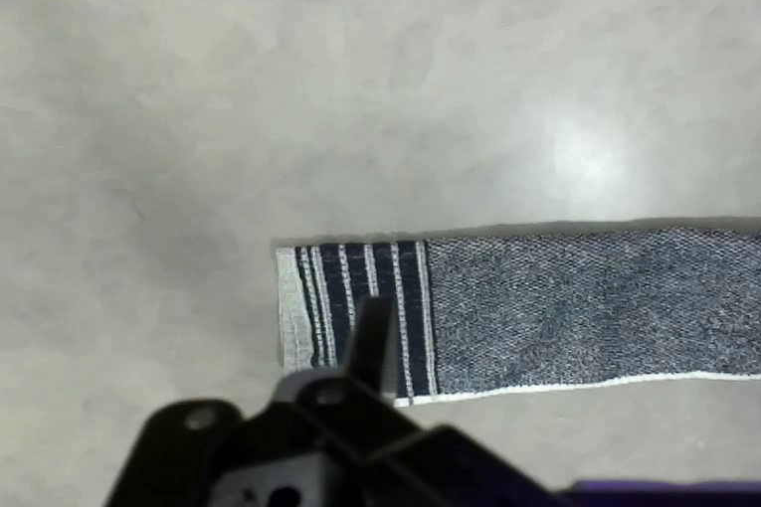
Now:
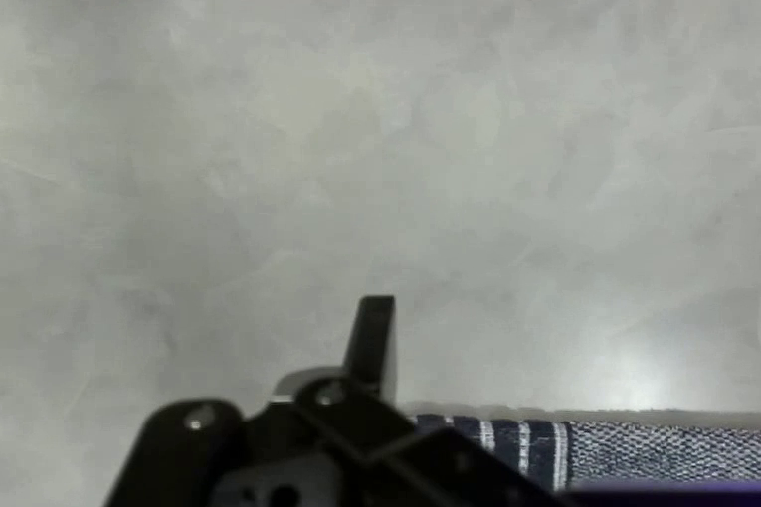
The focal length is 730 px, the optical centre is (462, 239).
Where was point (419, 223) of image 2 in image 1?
[298, 115]
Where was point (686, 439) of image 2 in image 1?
[507, 245]
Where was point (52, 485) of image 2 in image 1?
[81, 311]
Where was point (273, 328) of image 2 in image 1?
[209, 196]
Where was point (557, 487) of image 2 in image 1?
[425, 283]
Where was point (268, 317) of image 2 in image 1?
[204, 189]
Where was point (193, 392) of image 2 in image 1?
[163, 243]
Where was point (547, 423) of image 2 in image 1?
[411, 242]
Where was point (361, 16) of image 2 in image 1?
out of view
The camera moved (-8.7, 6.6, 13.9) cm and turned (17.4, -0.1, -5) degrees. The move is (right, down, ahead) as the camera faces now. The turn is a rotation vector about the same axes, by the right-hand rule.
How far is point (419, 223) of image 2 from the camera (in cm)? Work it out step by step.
In image 1: (298, 115)
Lens distortion: small
With the camera's turn undone = (298, 115) rotated by (-17.4, 0.1, 5) degrees = (302, 324)
Disparity in x = 302 − 419 = -117 px
Pixels from centre = 302 − 462 = -160 px
Depth = (focal length × move right − pixels from centre × move ahead) ÷ disparity = (730 × (-8.7) − (-160) × 13.9) ÷ (-117) = (-6351 − (-2224)) ÷ (-117) = -4127 ÷ (-117) = 35.3 cm
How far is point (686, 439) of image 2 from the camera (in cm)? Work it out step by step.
In image 1: (507, 245)
Lens distortion: small
With the camera's turn undone = (507, 245) rotated by (-17.4, 0.1, 5) degrees = (500, 478)
Disparity in x = 500 − 686 = -186 px
Pixels from centre = 500 − 462 = 38 px
Depth = (focal length × move right − pixels from centre × move ahead) ÷ disparity = (730 × (-8.7) − 38 × 13.9) ÷ (-186) = (-6351 − 528.2) ÷ (-186) = -6879.2 ÷ (-186) = 37.0 cm
